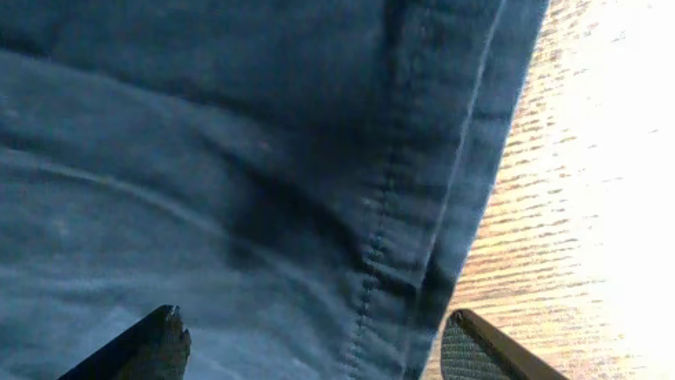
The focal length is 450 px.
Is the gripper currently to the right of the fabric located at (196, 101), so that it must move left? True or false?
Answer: True.
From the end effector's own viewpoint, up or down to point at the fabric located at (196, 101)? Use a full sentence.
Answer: Going by the hand-eye camera, the hand must shift toward the fabric located at (196, 101) up.
